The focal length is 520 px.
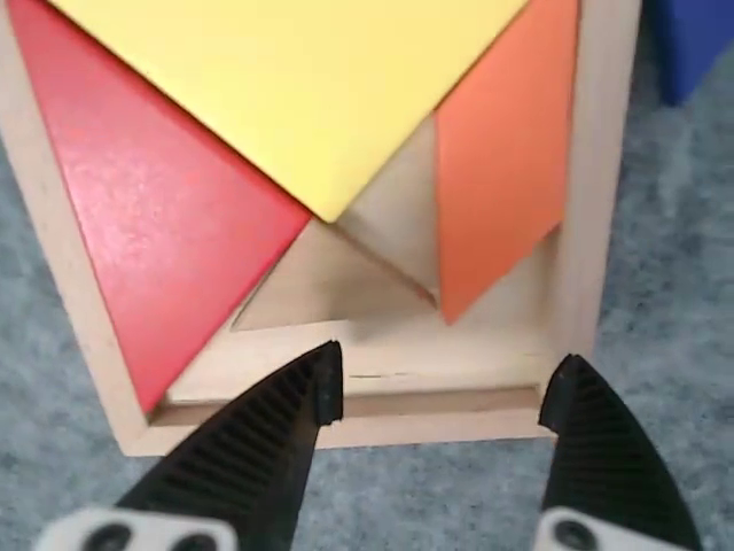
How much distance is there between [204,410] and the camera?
0.143 metres

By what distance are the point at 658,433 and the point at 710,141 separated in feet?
0.261

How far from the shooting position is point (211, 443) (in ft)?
0.296

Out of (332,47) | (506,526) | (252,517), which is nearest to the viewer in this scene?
(252,517)

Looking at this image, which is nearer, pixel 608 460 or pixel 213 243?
pixel 608 460

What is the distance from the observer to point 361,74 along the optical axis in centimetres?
10.1

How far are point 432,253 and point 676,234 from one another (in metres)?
0.057

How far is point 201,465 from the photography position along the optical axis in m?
0.086

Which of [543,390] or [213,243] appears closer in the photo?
[213,243]

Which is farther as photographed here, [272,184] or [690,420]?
[690,420]

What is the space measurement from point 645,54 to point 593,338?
66 mm

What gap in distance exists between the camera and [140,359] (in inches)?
5.17

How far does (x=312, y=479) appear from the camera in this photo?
0.155 m

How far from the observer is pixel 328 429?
0.141m

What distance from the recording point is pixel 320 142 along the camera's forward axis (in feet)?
0.351

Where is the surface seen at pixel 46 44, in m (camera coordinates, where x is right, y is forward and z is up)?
(-0.060, 0.100, 0.043)

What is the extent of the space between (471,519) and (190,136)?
0.133m

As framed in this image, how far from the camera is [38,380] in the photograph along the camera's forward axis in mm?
143

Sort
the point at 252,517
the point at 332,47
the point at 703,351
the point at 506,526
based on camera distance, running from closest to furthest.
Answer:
1. the point at 252,517
2. the point at 332,47
3. the point at 703,351
4. the point at 506,526

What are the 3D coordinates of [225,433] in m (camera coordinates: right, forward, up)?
(-0.024, 0.093, -0.029)

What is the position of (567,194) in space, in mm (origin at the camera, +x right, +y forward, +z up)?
(44, 112, 16)

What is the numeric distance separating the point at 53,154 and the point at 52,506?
0.116 meters

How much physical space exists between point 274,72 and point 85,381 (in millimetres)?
99
